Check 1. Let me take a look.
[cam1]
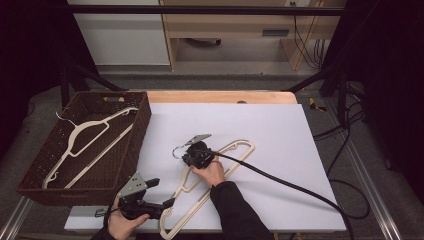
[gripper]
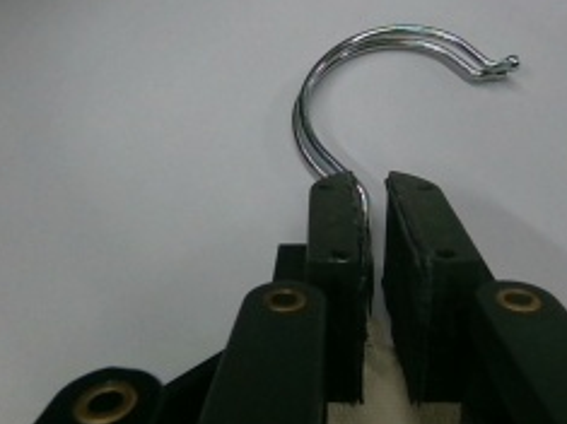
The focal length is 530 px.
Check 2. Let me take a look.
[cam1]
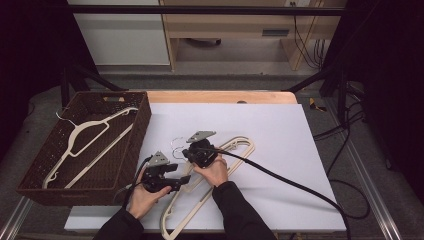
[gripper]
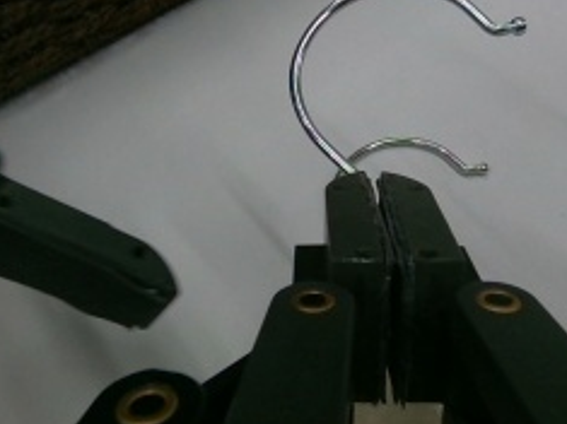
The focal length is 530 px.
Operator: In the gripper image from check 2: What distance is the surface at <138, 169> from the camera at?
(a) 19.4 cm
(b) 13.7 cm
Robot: (a) 19.4 cm
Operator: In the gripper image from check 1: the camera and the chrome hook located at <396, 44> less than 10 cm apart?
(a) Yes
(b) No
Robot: (b) No
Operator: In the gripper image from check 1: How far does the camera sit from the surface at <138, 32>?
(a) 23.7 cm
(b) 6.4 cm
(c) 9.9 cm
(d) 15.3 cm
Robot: (d) 15.3 cm
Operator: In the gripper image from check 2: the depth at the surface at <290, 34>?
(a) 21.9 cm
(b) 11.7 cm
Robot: (a) 21.9 cm
